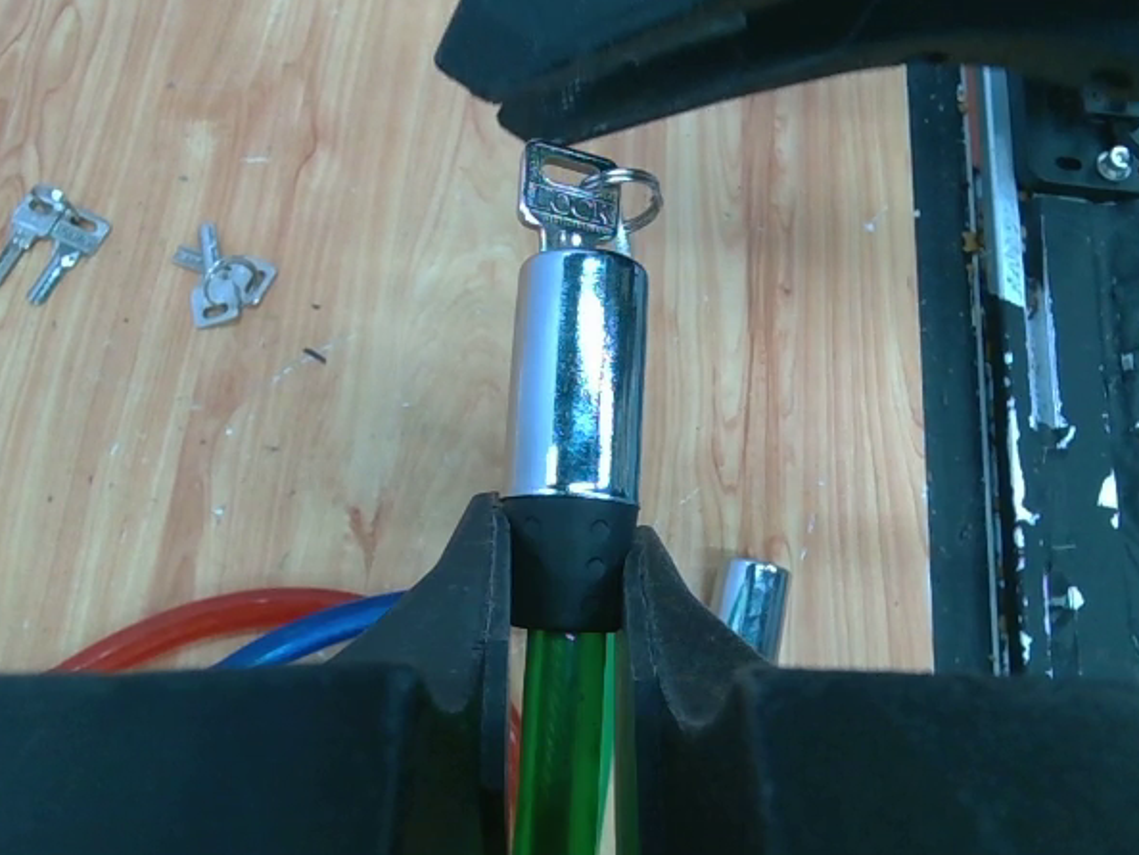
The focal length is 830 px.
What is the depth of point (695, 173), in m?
0.339
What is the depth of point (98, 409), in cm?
29.9
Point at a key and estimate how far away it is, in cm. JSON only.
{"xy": [41, 207], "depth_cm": 31.7}
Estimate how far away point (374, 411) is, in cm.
30.4
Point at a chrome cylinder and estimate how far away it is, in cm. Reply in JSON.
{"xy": [583, 288], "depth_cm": 12.7}
